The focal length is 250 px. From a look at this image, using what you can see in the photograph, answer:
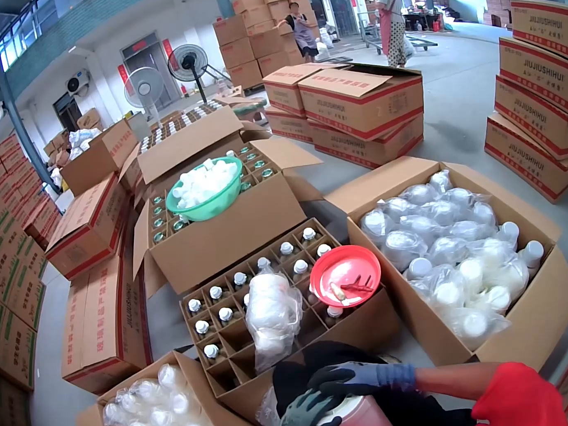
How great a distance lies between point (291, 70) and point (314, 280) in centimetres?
189.7

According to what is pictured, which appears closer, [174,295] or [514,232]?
[514,232]

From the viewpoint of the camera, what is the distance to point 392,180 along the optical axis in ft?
3.318

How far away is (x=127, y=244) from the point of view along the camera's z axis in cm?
151.2

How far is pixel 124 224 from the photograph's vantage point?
5.248 feet

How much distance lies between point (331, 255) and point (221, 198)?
17.91 inches

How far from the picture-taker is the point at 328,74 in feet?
4.973

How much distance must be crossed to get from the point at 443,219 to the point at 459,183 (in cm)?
29.3

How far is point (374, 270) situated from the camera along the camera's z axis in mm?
797

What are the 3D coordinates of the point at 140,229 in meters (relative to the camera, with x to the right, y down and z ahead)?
(-0.792, 0.097, 1.226)

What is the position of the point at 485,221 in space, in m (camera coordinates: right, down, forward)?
(0.763, 0.042, 0.735)

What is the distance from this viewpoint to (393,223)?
2.904 ft

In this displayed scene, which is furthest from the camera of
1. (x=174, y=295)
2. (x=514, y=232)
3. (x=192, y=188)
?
(x=174, y=295)

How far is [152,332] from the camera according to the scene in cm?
116.7

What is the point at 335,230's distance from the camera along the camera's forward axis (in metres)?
1.219

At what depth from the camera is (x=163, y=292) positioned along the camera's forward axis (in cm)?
121.7

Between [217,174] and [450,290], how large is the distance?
39.09 inches

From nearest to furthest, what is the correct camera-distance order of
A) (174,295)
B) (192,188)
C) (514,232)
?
(514,232) < (192,188) < (174,295)

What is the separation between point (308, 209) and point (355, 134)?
0.526 metres

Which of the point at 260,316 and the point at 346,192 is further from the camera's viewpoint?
the point at 346,192

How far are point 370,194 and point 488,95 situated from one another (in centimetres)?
253.6

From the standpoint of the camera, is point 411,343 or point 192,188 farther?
point 192,188

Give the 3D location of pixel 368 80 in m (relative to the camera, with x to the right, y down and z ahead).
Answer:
(0.457, -0.737, 1.206)
